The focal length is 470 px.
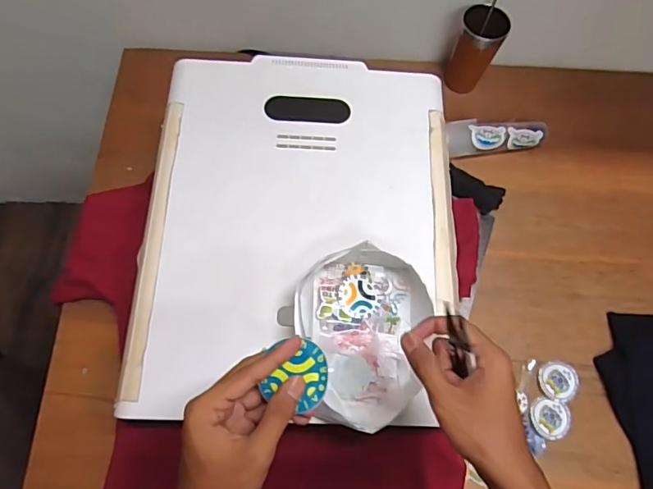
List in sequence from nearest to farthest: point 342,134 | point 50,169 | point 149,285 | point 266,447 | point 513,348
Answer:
1. point 266,447
2. point 149,285
3. point 342,134
4. point 513,348
5. point 50,169

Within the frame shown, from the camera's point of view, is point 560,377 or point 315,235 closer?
point 315,235

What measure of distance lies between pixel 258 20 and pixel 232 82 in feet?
1.331

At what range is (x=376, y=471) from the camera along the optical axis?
0.617 metres

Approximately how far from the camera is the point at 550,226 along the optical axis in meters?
0.859

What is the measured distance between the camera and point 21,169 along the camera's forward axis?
168.4 cm

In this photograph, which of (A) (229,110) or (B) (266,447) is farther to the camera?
(A) (229,110)

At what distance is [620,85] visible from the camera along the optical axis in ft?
3.196

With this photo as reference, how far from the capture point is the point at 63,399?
67.1cm

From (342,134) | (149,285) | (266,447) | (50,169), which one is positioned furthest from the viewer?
(50,169)

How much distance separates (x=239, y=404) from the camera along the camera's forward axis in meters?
0.393

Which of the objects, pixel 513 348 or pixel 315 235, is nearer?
pixel 315 235

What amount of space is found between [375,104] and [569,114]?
493 millimetres

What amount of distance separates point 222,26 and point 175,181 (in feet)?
1.783

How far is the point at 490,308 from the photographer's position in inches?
30.72

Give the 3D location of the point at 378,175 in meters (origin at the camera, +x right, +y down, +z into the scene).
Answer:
(0.072, -0.096, 0.654)

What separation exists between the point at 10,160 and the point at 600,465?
190.4 cm

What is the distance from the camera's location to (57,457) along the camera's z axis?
64.7cm

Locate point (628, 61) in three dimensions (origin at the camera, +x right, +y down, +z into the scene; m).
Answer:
(0.951, -0.574, 1.479)

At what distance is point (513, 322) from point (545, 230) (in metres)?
0.196

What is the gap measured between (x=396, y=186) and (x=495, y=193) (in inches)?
10.38

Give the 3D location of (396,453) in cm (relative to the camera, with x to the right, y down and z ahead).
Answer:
(9.2, 27.3, 61.4)

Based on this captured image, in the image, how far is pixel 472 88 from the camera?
0.910m
